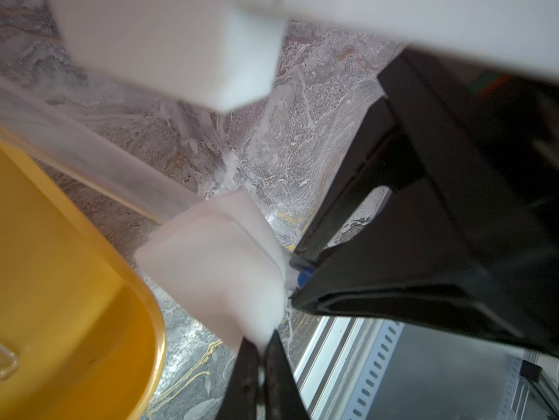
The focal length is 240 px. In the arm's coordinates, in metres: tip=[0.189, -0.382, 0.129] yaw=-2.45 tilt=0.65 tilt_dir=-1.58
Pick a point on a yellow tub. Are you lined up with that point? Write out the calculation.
Yellow tub: pixel (25, 267)
Spot straight below the gripper: (202, 273)
Gap right in the picture ≈ -0.110 m
Gap up in the picture ≈ 0.016 m
Picture right, in the arm's axes = (cos(yaw), sin(yaw)) = (cos(-2.45), sin(-2.45)) = (-0.770, -0.638)
Picture up, in the arm's axes = (-sin(yaw), cos(yaw)) = (0.638, -0.770)
Move = gap right * picture right + gap up * picture up = -0.110 * (-0.770, -0.638) + 0.016 * (0.638, -0.770) = (0.095, 0.058) m
Goal = tip + move = (0.189, -0.382) + (0.095, 0.058) = (0.284, -0.324) m
Distance to move = sqrt(0.095^2 + 0.058^2) = 0.111 m
Lined up (within 0.02 m)? 0.111 >= 0.02, so no
